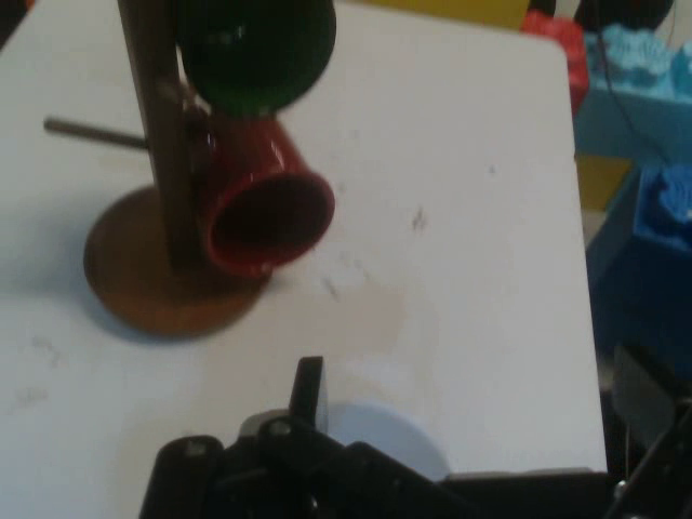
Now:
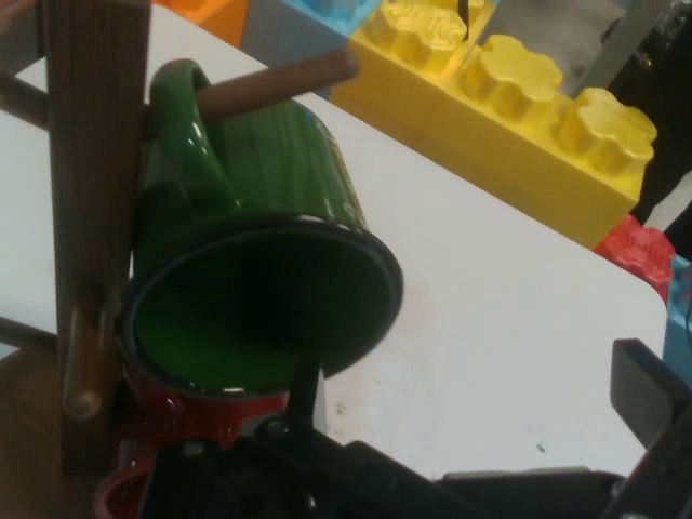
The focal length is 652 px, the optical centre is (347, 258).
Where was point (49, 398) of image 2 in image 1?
[141, 232]
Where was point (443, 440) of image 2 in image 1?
[421, 188]
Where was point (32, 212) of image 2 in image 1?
hidden
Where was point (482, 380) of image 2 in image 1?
[437, 144]
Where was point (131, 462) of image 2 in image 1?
[218, 202]
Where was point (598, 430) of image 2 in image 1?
[532, 151]
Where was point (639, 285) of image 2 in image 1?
[539, 47]
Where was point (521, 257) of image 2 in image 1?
[441, 55]
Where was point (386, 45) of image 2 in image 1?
out of view
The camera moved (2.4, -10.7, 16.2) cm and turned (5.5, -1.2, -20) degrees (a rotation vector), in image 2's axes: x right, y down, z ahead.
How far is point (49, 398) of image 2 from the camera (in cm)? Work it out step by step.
Same point in image 1: (141, 232)
Lens distortion: small
Corrected for the turn = (141, 232) rotated by (-5.5, 1.2, 20) degrees = (167, 227)
Disparity in y = 227 - 398 = -171 px
Pixels from centre = 227 - 258 = -31 px
Depth = (focal length · move down - pixels from centre · move ahead) / disparity = (652 · (-10.7) - (-31) · 16.2) / (-171) = (-6976.4 - (-502.2)) / (-171) = -6474.2 / (-171) = 37.9 cm
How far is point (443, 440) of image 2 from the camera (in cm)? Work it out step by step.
Same point in image 1: (421, 188)
Lens distortion: small
Corrected for the turn = (421, 188) rotated by (-5.5, 1.2, 20) degrees = (443, 281)
Disparity in y = 281 - 440 = -159 px
Pixels from centre = 281 - 258 = 23 px
Depth = (focal length · move down - pixels from centre · move ahead) / disparity = (652 · (-10.7) - 23 · 16.2) / (-159) = (-6976.4 - 372.6) / (-159) = -7349 / (-159) = 46.2 cm
